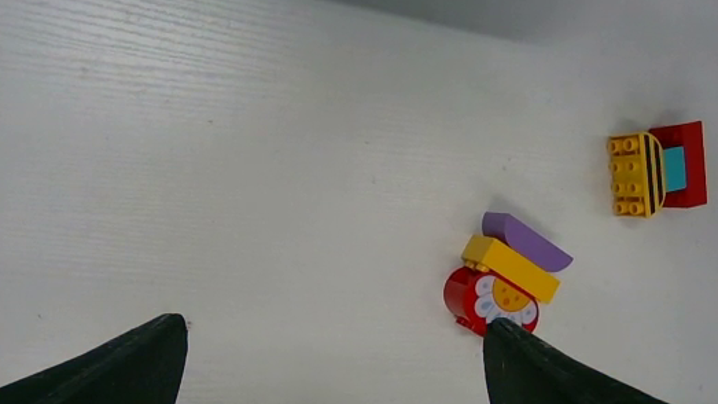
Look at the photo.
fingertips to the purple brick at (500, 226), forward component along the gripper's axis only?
0.174 m

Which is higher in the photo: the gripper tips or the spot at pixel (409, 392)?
the gripper tips

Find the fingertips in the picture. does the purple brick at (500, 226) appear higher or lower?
higher

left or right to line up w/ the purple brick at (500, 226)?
right

